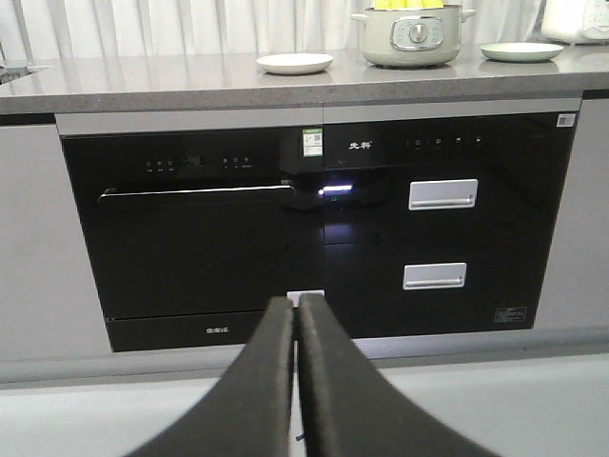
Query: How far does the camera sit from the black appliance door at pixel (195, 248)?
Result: 121.2 centimeters
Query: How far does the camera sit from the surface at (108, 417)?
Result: 129.7 centimeters
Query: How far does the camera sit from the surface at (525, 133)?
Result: 109.1 centimeters
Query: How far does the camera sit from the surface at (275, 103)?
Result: 102.7 centimeters
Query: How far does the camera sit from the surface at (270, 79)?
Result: 109.0 centimeters
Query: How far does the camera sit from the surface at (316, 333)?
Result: 9.7 centimeters
